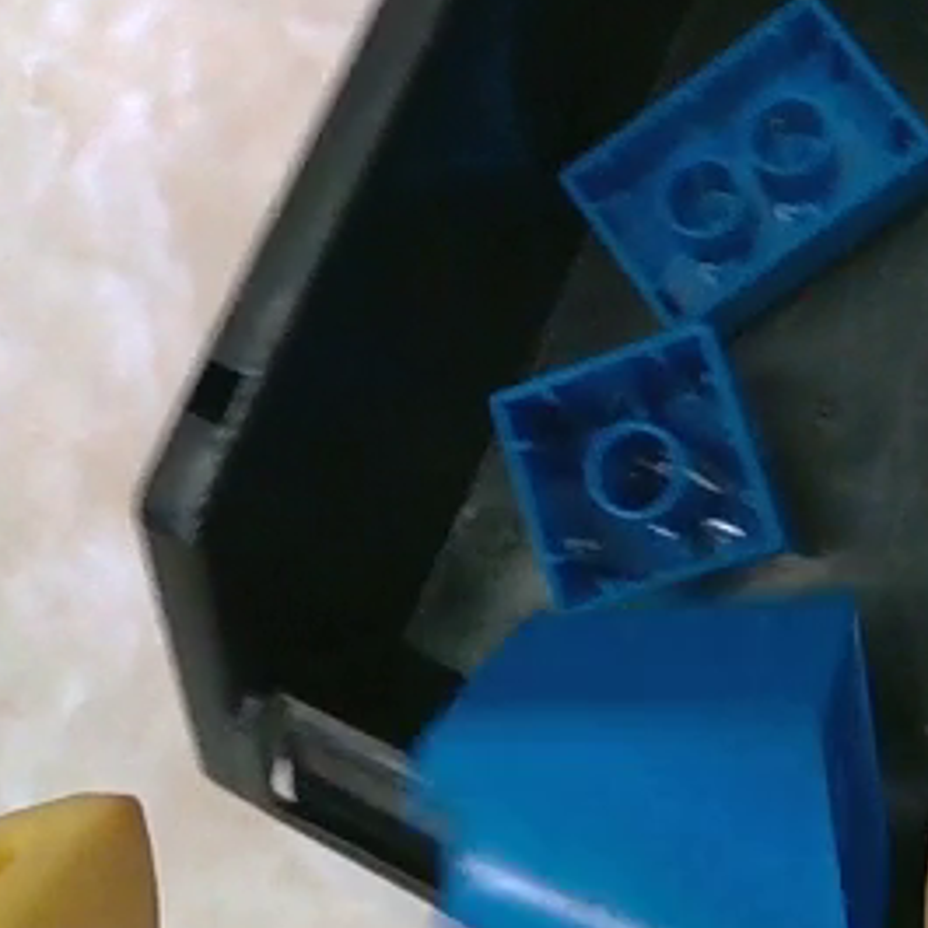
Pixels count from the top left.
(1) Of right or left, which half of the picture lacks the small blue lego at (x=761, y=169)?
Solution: left
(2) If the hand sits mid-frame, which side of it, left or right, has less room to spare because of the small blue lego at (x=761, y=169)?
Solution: right
